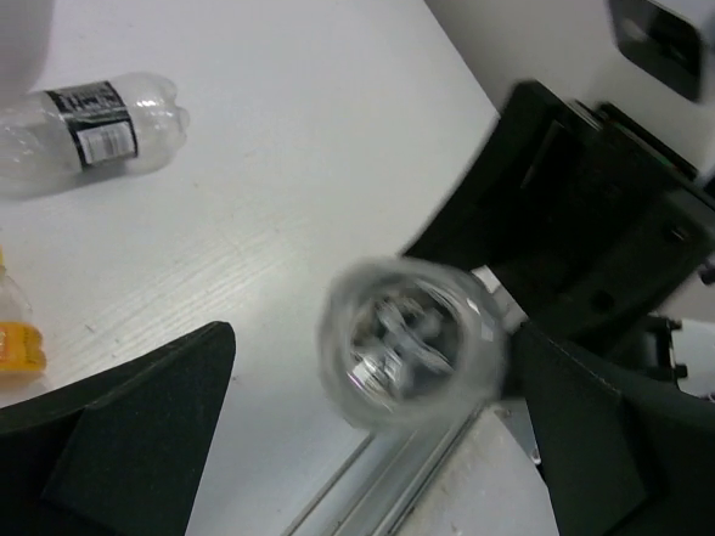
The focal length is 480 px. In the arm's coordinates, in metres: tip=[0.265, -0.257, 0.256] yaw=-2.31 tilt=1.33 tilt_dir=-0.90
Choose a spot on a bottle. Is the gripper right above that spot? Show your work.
Bottle: pixel (123, 124)
Spot straight below the gripper: (336, 349)
Offset right in the picture ≈ -0.087 m
Offset up in the picture ≈ 0.185 m
Picture right, in the arm's axes = (cos(yaw), sin(yaw)) = (cos(-2.31), sin(-2.31)) = (-0.674, -0.739)
Picture up, in the arm's axes = (-sin(yaw), cos(yaw)) = (0.739, -0.674)
Move = offset right × picture right + offset up × picture up = -0.087 × (-0.674, -0.739) + 0.185 × (0.739, -0.674) = (0.195, -0.060) m
Target = tip + move = (0.265, -0.257) + (0.195, -0.060) = (0.460, -0.317) m
Distance to move = √(0.195² + (-0.060)²) = 0.204 m
Lined up (within 0.02 m)? 0.204 ≥ 0.02, so no
